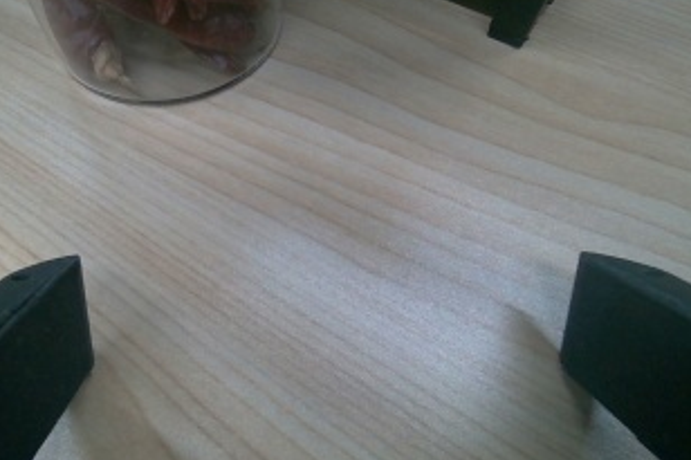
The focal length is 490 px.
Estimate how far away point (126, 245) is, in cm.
10.7
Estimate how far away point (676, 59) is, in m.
0.13
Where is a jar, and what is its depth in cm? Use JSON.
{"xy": [160, 30], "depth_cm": 10.9}
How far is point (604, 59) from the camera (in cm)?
13.2
